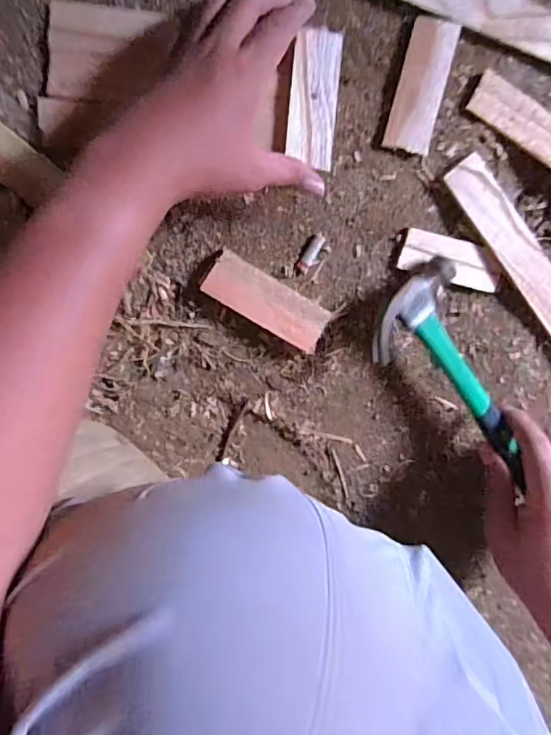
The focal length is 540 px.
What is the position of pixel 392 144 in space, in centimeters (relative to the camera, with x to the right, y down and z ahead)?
(9.3, -17.9, 41.2)

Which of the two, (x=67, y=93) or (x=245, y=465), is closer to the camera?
(x=67, y=93)

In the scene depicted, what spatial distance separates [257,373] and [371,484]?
0.481ft

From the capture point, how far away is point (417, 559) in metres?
0.33

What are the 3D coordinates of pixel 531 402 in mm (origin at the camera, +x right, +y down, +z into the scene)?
(228, 29, 494)

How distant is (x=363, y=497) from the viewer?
0.50 metres

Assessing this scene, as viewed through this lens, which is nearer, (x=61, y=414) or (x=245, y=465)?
(x=61, y=414)

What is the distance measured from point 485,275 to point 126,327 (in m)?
0.30

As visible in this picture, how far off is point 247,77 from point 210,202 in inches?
4.57

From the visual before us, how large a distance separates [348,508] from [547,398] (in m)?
0.20

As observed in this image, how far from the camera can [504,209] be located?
0.43 meters

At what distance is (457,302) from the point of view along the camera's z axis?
462 millimetres

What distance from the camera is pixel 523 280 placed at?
453 mm

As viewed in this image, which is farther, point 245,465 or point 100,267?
point 245,465

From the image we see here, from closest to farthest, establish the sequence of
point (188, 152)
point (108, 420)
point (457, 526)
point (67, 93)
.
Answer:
1. point (188, 152)
2. point (67, 93)
3. point (108, 420)
4. point (457, 526)

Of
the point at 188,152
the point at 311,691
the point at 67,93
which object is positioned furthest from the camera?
the point at 67,93

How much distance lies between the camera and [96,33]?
0.37 metres

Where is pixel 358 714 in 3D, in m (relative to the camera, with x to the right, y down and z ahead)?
(0.036, 0.149, 0.256)

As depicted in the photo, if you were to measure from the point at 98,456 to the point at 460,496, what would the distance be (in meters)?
0.32

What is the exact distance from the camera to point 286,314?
1.400 feet

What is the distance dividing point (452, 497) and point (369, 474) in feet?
0.27

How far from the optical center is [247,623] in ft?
0.87

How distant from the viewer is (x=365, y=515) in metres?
0.50
